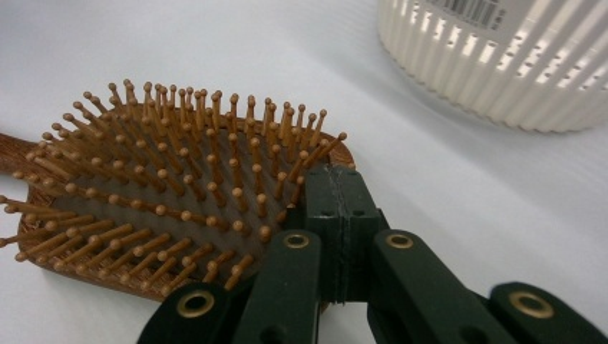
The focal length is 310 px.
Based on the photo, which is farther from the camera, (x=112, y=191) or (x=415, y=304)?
(x=112, y=191)

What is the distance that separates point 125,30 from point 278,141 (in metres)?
0.166

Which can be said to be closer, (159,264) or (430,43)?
(159,264)

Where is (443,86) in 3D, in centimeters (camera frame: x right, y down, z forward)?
(7.1, -4.3, 15.7)

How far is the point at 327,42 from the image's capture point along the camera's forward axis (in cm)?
19.8

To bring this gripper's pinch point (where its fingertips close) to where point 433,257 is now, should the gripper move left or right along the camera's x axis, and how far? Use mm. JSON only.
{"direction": "right", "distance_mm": 18}

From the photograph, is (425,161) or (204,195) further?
(425,161)

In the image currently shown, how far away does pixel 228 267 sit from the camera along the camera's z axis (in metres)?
0.091

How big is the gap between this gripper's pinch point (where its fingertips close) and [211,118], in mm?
52

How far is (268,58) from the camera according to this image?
0.191m

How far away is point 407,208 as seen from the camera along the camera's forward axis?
0.135 m

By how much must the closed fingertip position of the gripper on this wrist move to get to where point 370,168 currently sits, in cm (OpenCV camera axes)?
(2.3, -0.8, 3.4)

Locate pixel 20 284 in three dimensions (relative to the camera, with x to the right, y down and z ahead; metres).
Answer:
(-0.111, 0.044, 0.121)

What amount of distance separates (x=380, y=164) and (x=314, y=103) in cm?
5.0

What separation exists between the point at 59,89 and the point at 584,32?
25.0cm

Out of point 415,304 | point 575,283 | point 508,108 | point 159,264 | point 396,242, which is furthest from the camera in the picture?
point 508,108

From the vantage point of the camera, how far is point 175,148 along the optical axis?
113 mm

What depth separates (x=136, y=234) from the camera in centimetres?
9.5

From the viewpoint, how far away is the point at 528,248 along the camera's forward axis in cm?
12.4

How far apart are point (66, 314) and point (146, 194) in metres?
0.058

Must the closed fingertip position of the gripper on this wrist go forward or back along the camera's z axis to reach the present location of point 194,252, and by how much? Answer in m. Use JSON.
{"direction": "back", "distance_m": 0.019}

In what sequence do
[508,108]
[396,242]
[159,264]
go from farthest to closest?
[508,108] > [159,264] > [396,242]

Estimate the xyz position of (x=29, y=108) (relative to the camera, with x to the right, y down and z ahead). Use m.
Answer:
(-0.153, -0.035, 0.173)

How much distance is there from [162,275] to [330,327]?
0.197ft

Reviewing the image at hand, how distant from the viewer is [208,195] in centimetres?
10.4

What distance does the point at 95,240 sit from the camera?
91 mm

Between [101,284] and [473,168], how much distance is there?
6.44 inches
